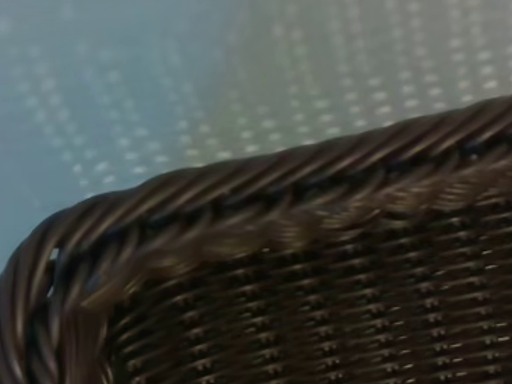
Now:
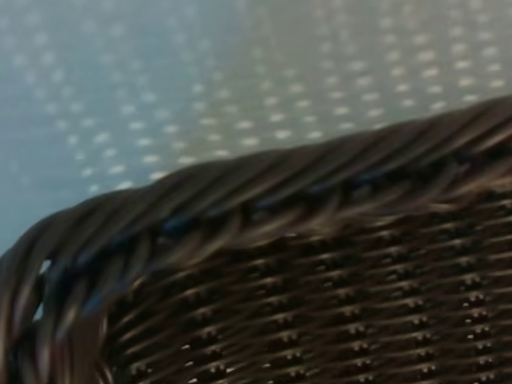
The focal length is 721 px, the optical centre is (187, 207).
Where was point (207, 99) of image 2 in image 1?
[191, 133]
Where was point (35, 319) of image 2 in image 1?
[47, 296]
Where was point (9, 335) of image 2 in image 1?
[26, 308]
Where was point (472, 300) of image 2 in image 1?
[427, 307]
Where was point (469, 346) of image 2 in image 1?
[428, 348]
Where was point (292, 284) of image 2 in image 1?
[268, 291]
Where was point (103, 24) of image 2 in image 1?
[102, 71]
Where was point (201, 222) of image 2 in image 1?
[179, 216]
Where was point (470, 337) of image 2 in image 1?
[429, 339]
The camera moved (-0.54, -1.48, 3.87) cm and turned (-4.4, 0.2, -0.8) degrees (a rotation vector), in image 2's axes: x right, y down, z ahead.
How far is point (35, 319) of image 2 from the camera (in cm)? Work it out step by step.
In image 1: (47, 296)
Lens distortion: small
Corrected for the turn = (47, 296) rotated by (4.4, -0.2, 0.8) degrees = (44, 238)
Disparity in y = 238 − 319 = -81 px
Pixels from centre = 238 − 207 = 31 px
Depth = (focal length × move down − pixels from centre × move ahead) / disparity = (721 × (-1.48) − 31 × 3.87) / (-81) = (-1067.08 − 119.97) / (-81) = -1187.05 / (-81) = 14.7 cm
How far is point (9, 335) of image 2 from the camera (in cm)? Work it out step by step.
In image 1: (26, 308)
Lens distortion: small
Corrected for the turn = (26, 308) rotated by (4.4, -0.2, 0.8) degrees = (24, 250)
Disparity in y = 250 − 335 = -85 px
Pixels from centre = 250 − 207 = 43 px
Depth = (focal length × move down − pixels from centre × move ahead) / disparity = (721 × (-1.48) − 43 × 3.87) / (-85) = (-1067.08 − 166.41) / (-85) = -1233.49 / (-85) = 14.5 cm
